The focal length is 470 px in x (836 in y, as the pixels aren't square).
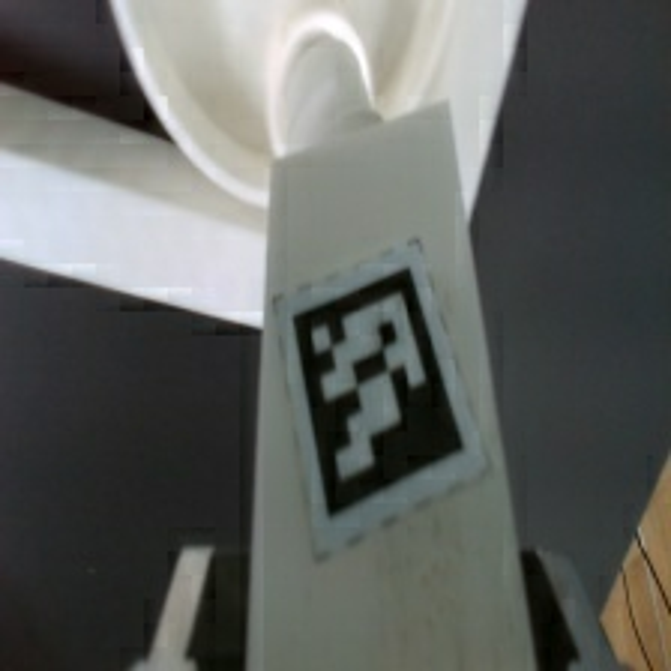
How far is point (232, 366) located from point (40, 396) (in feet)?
0.248

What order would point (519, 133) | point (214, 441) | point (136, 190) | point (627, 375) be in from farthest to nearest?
1. point (627, 375)
2. point (214, 441)
3. point (519, 133)
4. point (136, 190)

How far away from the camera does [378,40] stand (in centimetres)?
15.9

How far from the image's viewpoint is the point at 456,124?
0.495 ft

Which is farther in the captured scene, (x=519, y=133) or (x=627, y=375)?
(x=627, y=375)

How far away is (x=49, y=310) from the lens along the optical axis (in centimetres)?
18.1

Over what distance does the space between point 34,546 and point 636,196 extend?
278 millimetres

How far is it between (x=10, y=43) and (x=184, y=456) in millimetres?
108

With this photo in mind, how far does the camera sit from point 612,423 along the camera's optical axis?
0.796 feet

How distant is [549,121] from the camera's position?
7.43 inches

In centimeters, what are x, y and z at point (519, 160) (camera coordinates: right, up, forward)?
(7.2, 3.9, 19.2)

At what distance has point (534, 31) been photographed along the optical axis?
0.582 feet

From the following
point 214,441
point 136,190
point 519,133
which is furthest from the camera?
point 214,441

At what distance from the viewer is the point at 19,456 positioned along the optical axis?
19.7 cm

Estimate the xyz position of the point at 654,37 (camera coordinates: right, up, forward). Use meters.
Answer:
(0.123, 0.064, 0.185)

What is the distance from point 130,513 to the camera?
21.4cm

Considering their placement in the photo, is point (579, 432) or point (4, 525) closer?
point (4, 525)

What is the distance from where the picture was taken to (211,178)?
0.147 meters

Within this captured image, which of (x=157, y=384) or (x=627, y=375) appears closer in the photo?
(x=157, y=384)

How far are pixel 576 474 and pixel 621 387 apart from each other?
34mm

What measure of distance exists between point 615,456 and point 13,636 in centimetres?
30.5

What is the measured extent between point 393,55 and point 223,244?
0.218ft

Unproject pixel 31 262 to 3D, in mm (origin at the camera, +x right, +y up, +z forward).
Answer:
(-93, 12, 143)
